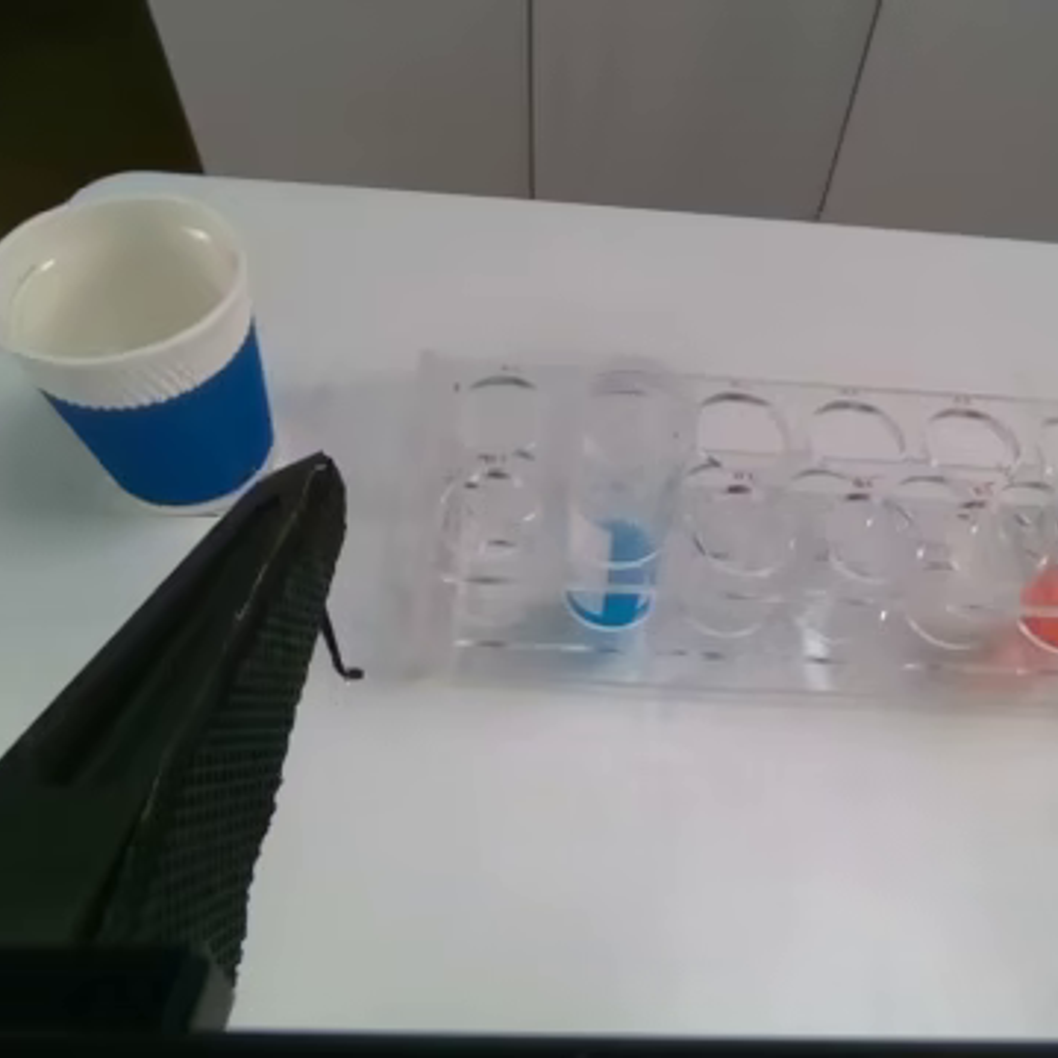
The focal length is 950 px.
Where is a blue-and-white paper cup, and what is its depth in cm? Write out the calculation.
Location: (113, 298)
Endpoints: (63, 418), (243, 257)
Size in pixels = √((243 − 63)² + (418 − 257)²) = 241 px
Real size ≈ 7.3 cm
Depth = focal length × real size / size in pixels = 950 × 7.3 / 241 = 28.8 cm
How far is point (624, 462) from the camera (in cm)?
28.8
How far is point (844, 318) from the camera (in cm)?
41.6
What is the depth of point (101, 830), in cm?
6.9
